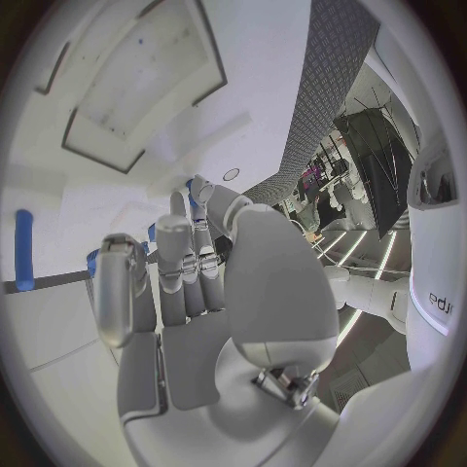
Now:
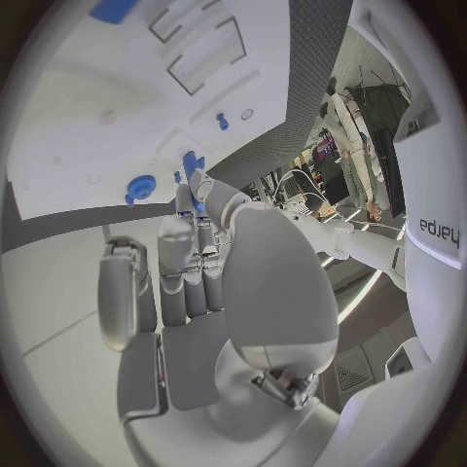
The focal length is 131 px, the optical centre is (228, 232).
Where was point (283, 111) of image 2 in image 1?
[278, 162]
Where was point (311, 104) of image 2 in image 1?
[310, 150]
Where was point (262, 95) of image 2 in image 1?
[253, 149]
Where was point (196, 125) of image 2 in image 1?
[157, 197]
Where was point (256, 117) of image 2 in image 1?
[243, 174]
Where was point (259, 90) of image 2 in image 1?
[249, 143]
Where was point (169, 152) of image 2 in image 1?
[129, 227]
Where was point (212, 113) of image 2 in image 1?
[179, 181]
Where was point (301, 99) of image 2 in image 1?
[300, 147]
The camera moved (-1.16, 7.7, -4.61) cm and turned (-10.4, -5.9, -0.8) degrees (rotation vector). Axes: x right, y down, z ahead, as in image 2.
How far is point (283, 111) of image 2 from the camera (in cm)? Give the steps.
Match in image 1: (278, 162)
Lens distortion: too large to triangulate
Depth by eye: about 21.1 cm
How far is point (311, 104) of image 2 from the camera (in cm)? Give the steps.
Match in image 1: (310, 150)
Lens distortion: too large to triangulate
Depth by eye: about 20.7 cm
